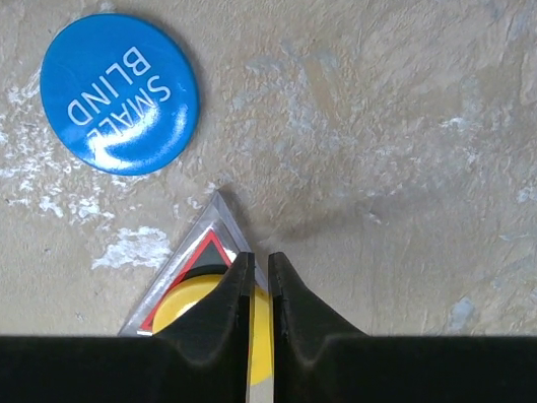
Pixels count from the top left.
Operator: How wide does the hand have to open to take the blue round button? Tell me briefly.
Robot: Approximately 2.0 in.
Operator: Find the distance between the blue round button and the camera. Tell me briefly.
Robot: The camera is 5.3 in from the blue round button.
